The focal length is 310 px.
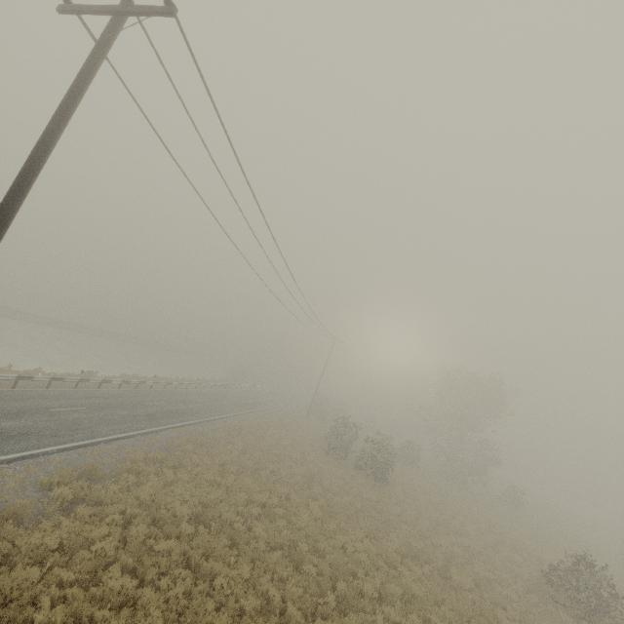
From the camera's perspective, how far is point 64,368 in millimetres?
29188

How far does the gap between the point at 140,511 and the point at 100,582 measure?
3202 mm

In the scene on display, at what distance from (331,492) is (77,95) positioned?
69.3 feet

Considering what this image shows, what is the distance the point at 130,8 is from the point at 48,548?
12.6 meters

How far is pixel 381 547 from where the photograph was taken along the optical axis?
48.4ft

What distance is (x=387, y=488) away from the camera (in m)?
23.4

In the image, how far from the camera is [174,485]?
13.7 m

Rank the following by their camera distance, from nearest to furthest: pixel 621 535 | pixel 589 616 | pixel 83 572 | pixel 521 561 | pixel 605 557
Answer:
pixel 83 572 < pixel 589 616 < pixel 521 561 < pixel 605 557 < pixel 621 535

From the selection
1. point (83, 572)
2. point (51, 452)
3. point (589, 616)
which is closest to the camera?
point (83, 572)

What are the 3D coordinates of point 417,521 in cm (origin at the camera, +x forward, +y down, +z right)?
(2042, 1369, 692)

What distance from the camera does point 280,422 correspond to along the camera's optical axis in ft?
112

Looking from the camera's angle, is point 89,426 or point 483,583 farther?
point 89,426

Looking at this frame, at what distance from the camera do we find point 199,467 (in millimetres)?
16266

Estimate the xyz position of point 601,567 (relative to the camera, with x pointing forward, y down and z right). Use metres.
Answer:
(15.07, 12.36, 13.96)

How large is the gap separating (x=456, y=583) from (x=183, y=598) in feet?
38.4

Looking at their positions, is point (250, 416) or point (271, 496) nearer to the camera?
point (271, 496)

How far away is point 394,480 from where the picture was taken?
1029 inches

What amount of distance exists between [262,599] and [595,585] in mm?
16476

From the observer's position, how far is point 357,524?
15695 mm

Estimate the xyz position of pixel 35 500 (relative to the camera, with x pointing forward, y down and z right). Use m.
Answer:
(9.83, 5.94, -8.71)

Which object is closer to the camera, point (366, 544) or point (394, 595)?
point (394, 595)

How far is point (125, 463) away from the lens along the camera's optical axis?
14266mm
